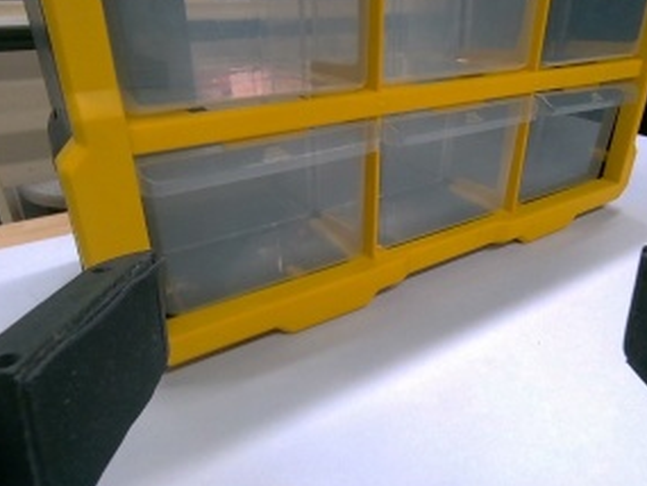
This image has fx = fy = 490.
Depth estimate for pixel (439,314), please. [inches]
Looks like 11 in.

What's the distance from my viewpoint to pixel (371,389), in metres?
Maybe 0.23 m.

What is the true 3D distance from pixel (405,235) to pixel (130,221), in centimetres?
Best guess: 16 cm.

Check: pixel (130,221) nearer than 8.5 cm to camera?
No

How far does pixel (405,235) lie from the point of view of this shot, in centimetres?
I'd say 30 cm.

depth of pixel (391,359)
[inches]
10 in, roughly.

